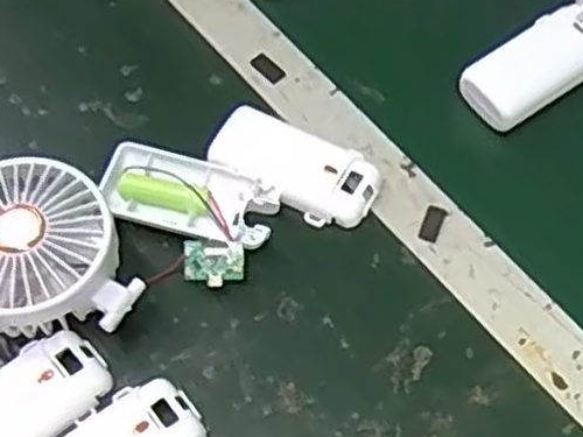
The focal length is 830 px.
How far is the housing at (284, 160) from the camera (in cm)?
46.5
